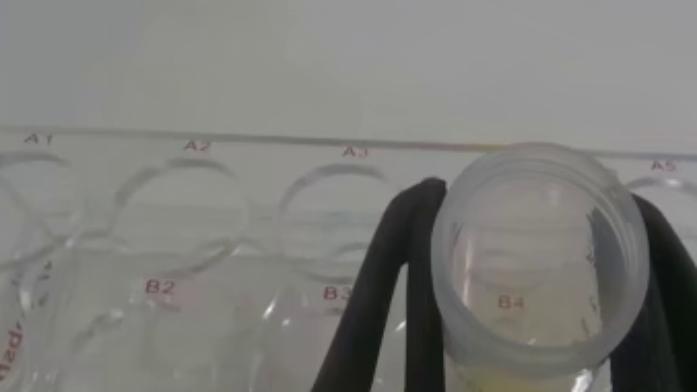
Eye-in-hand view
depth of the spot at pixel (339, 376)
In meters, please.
0.084 meters
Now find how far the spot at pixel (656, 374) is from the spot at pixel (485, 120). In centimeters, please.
18.7 centimeters
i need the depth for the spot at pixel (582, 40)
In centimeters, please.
27.5 centimeters
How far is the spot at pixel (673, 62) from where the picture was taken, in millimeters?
264 millimeters
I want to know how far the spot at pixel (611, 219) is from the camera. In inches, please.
3.7 inches
